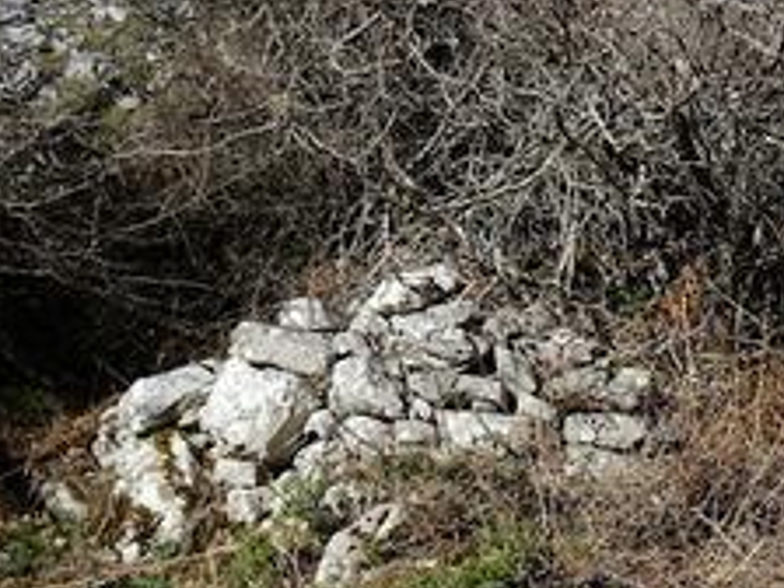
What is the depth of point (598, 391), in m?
3.695
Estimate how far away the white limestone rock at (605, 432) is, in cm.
358.2
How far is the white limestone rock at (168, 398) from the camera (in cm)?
370.2
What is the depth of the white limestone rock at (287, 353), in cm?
370.7
